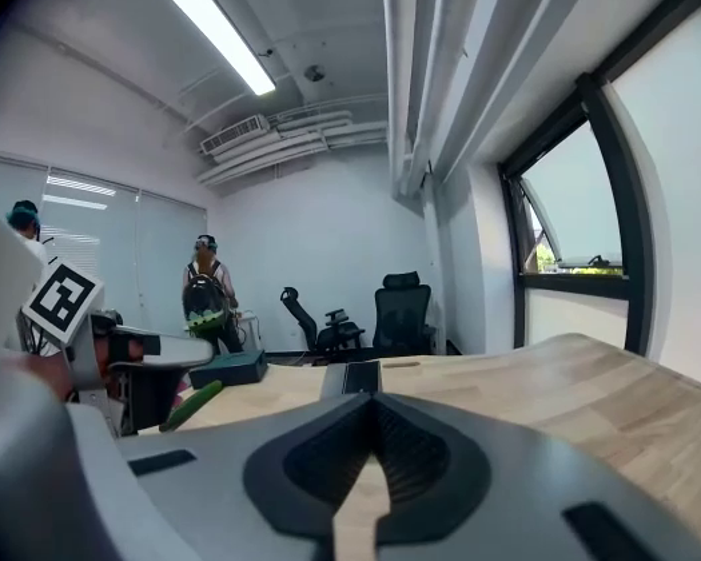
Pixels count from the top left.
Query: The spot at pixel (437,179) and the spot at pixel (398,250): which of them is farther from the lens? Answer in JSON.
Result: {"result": "spot at pixel (398,250)"}
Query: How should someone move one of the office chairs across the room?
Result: Hold it by the backrest or armrests and roll it slowly, keeping clear of people and cables.
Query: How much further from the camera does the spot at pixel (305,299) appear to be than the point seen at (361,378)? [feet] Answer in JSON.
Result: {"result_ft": 7.2}
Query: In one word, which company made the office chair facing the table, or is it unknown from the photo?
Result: Unknown.
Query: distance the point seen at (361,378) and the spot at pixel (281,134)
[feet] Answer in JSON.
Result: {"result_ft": 8.9}
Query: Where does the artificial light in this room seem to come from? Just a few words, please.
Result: A bright ceiling light.
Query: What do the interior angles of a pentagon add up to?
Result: The interior angles of a simple pentagon add up to 540 degrees.
